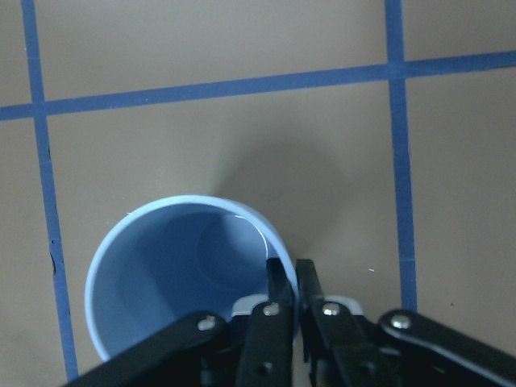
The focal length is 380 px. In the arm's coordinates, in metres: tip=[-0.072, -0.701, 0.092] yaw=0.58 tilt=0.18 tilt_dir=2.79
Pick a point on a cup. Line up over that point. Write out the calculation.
Cup: at (185, 254)
Spot straight below the gripper: (291, 283)
Gap right in the image: about -0.067 m
Gap up in the image: about -0.002 m
Image right, in the arm's axes = (cos(yaw), sin(yaw)) = (cos(0.58), sin(0.58)) = (0.836, 0.548)
Image up, in the arm's axes = (-sin(yaw), cos(yaw)) = (-0.548, 0.836)
Move = gap right * image right + gap up * image up = -0.067 * (0.836, 0.548) + (-0.002) * (-0.548, 0.836) = (-0.055, -0.038) m
Target = tip + move = (-0.072, -0.701) + (-0.055, -0.038) = (-0.127, -0.739) m
Distance to move = sqrt((-0.055)^2 + (-0.038)^2) = 0.067 m
Lined up before moving (within 0.02 m)? 0.067 >= 0.02, so no
